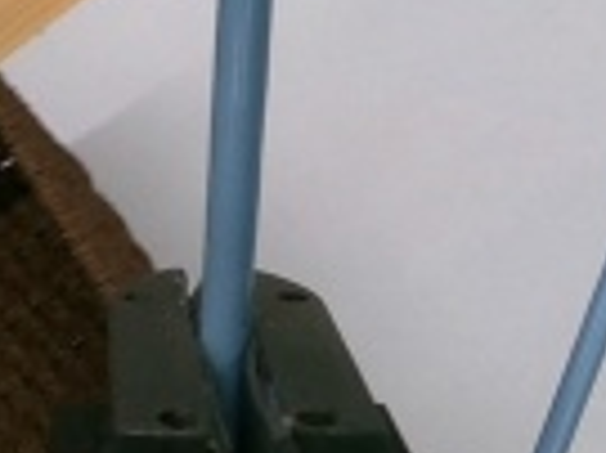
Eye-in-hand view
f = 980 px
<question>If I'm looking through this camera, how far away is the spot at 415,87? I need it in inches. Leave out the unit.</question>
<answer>15.0</answer>
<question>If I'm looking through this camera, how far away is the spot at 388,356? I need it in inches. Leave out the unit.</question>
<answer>13.4</answer>
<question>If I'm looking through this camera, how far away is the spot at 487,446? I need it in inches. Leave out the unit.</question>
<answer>12.6</answer>
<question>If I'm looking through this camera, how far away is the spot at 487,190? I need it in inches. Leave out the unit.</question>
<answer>14.1</answer>
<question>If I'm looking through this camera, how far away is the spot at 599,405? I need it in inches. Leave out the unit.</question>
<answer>12.6</answer>
